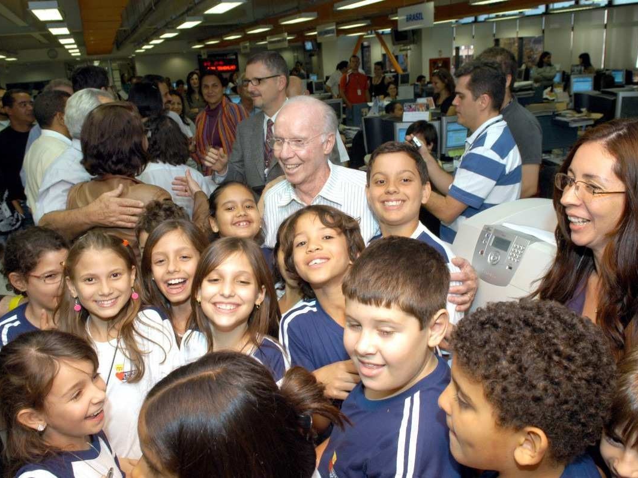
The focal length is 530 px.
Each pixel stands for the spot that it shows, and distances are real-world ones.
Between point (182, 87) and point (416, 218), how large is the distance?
7913mm

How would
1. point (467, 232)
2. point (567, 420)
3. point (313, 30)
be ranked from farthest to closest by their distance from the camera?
point (313, 30) → point (467, 232) → point (567, 420)

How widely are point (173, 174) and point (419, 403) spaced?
2026 mm

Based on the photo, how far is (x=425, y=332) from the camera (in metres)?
1.34

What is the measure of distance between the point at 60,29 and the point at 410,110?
6291 mm

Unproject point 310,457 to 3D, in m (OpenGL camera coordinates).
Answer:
(-0.02, -0.48, -1.17)

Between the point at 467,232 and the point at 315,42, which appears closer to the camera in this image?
the point at 467,232

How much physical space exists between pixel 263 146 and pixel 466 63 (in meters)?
1.29

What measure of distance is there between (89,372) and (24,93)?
12.5ft

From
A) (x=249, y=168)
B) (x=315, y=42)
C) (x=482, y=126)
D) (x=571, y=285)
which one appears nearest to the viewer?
(x=571, y=285)

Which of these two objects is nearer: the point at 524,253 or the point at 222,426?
the point at 222,426

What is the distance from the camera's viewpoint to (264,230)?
251 centimetres

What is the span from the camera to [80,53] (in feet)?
66.0

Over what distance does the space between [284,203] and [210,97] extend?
2436 mm

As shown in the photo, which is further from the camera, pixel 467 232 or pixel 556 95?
pixel 556 95

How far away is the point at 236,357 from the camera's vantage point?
1160mm

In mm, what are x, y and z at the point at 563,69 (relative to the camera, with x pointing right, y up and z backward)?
(8662, 6002, -18801)

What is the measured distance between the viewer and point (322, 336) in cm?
173

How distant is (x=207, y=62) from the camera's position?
58.0 ft

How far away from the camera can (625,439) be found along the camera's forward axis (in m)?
1.08

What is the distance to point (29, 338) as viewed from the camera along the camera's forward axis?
1.48 metres

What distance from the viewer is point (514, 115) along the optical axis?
10.3 feet

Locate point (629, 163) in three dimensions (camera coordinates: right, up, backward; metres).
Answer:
(0.78, 0.19, -1.32)
